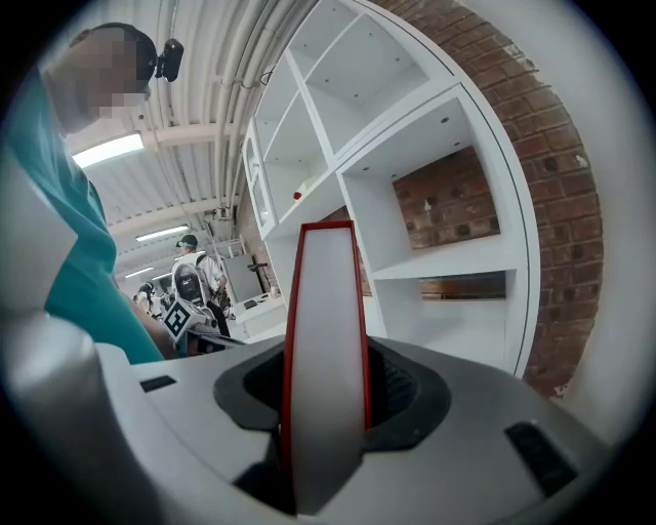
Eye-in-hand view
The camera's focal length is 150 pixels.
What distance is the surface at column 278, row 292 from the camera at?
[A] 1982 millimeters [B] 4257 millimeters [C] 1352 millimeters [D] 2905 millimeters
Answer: [A]
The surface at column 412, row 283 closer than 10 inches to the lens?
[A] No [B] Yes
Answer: [A]
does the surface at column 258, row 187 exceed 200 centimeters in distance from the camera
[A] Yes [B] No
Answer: [B]
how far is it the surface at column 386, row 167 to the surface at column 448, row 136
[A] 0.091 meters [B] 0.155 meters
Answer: [B]
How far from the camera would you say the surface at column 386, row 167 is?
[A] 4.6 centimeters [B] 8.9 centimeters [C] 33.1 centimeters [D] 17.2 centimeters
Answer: [C]
